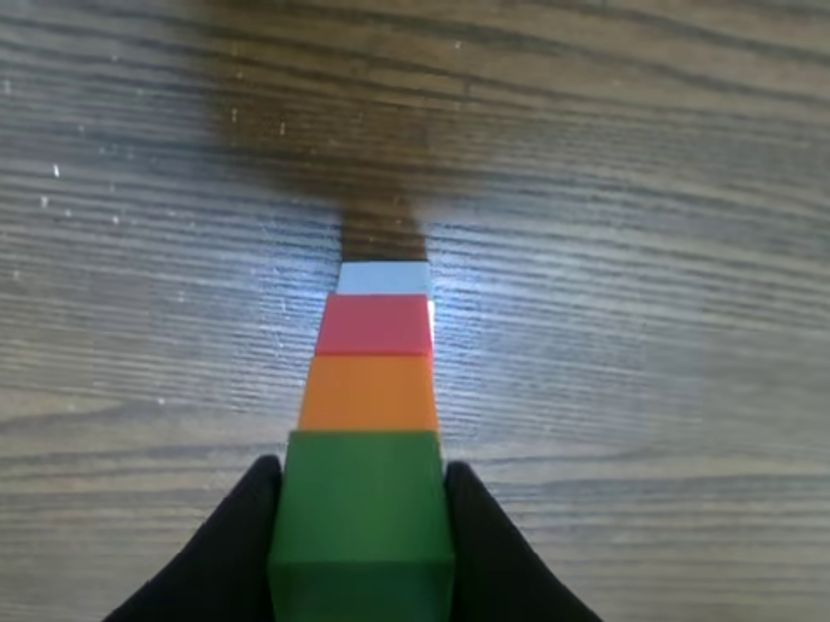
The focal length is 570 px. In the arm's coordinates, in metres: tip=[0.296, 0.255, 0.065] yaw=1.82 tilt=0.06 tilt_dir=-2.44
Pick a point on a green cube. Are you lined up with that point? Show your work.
Green cube: pixel (360, 550)
Where the gripper would land: (379, 300)
Gap right in the image ≈ 0.000 m
Gap up in the image ≈ 0.012 m, ignoring height (the point only appears below the landing spot because of the viewpoint)
Image right, in the arm's axes = (cos(yaw), sin(yaw)) = (cos(1.82), sin(1.82)) = (-0.247, 0.969)
Image up, in the arm's axes = (-sin(yaw), cos(yaw)) = (-0.969, -0.247)
Move = gap right × image right + gap up × image up = 0.000 × (-0.247, 0.969) + 0.012 × (-0.969, -0.247) = (-0.012, -0.003) m
Target = tip + move = (0.296, 0.255) + (-0.012, -0.003) = (0.284, 0.252) m
Length of the move = √((-0.012)² + (-0.003)²) = 0.012 m
Lined up (within 0.02 m)? 0.012 < 0.02, so yes
